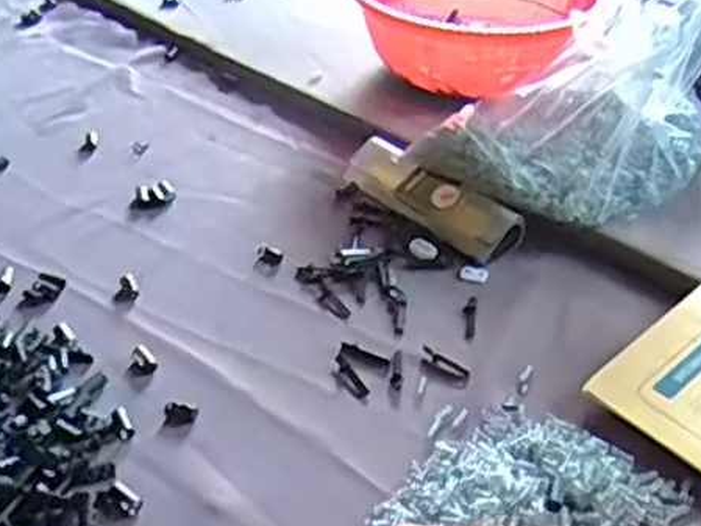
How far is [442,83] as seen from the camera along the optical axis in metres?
0.814

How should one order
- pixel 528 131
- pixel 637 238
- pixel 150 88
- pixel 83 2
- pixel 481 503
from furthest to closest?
pixel 83 2, pixel 150 88, pixel 528 131, pixel 637 238, pixel 481 503

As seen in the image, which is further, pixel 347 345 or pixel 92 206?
pixel 92 206

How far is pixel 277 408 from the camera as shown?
1.752 feet

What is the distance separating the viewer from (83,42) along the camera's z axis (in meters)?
0.973

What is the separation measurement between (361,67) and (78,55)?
1.019 ft

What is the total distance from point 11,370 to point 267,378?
15.4 centimetres

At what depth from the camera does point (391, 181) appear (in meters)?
0.713

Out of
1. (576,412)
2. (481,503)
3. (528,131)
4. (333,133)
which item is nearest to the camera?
(481,503)

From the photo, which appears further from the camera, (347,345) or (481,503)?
(347,345)

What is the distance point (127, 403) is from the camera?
1.764 ft

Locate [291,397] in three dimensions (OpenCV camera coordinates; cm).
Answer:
(-3.5, 8.0, 54.1)

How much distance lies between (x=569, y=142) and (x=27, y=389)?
431 mm

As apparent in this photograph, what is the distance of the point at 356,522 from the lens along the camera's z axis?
0.471m

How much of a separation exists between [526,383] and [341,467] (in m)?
0.128

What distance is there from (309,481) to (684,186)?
389mm

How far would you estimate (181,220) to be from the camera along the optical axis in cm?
70.3

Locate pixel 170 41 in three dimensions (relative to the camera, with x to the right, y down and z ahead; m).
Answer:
(-0.191, -0.236, 0.956)

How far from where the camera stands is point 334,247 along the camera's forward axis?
2.166ft

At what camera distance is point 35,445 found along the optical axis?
1.613 feet

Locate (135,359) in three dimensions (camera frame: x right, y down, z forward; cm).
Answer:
(-13.3, 6.0, 56.6)

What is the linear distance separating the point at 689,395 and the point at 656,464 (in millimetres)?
53

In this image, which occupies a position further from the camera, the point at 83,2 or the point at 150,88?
the point at 83,2
